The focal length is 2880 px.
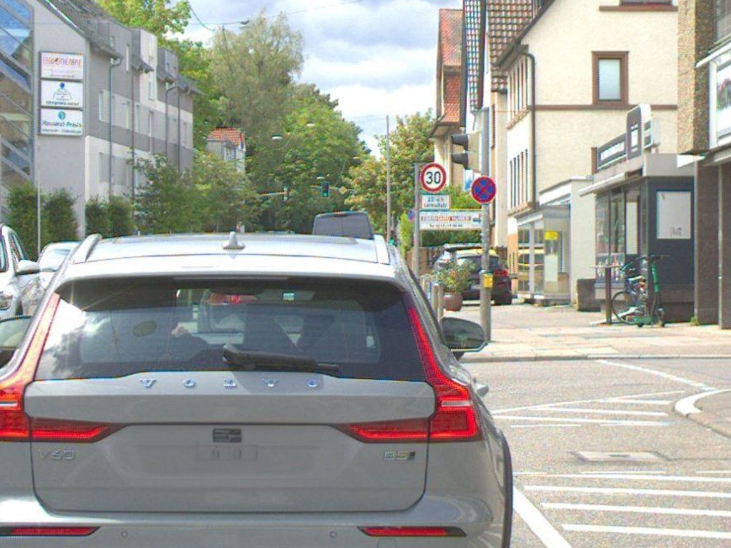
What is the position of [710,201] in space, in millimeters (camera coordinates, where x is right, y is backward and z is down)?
(6429, -53898, -1353)

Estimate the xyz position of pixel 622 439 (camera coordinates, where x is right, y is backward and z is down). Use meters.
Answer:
(1.84, -20.66, 1.18)

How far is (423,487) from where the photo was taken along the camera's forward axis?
8701 mm

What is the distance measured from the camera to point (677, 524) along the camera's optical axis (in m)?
14.7

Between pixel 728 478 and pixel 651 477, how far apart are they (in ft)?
1.58

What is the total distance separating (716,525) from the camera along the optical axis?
14.8m

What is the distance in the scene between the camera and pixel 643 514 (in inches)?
600

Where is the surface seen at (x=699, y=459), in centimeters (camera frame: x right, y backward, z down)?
(219, -1891, 121)

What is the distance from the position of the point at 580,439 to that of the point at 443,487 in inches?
467

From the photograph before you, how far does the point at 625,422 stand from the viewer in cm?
2247

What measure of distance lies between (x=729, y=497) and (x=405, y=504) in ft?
25.4

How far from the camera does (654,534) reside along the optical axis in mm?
14359

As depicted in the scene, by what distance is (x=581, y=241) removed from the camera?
76081mm

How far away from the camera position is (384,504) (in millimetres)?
8673

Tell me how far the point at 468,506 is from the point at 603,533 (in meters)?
5.61

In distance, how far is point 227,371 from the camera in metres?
10.9
